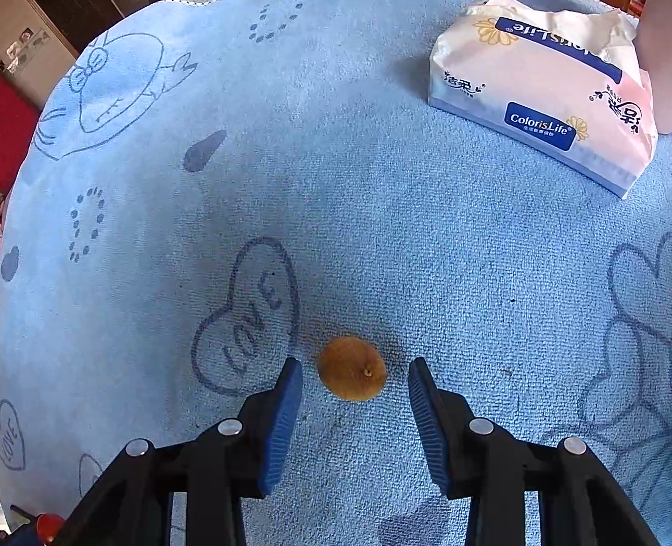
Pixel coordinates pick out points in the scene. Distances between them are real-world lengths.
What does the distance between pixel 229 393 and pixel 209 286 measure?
5.7 centimetres

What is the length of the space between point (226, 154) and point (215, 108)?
0.058 metres

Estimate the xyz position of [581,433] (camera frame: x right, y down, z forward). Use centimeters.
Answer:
(11.0, 7.2, 9.9)

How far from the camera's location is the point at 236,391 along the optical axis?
0.471ft

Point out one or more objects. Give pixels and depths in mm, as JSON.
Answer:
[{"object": "tissue pack", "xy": [548, 96], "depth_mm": 109}, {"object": "small brown-yellow round fruit", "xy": [352, 375], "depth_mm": 117}]

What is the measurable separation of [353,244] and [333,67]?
0.136 m

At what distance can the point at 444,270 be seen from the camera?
13.6 cm

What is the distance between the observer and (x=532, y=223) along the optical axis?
0.130 m

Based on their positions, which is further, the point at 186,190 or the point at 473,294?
the point at 186,190

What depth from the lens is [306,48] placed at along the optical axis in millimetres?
204

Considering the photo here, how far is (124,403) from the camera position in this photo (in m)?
0.157

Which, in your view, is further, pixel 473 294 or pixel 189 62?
pixel 189 62

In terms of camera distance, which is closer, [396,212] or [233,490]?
[233,490]

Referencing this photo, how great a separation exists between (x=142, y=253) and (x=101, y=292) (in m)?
0.049

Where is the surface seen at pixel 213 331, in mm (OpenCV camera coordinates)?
(-63, 30, 154)

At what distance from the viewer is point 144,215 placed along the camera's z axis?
191 mm

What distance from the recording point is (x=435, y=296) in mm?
134

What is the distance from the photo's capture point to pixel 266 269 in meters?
0.156
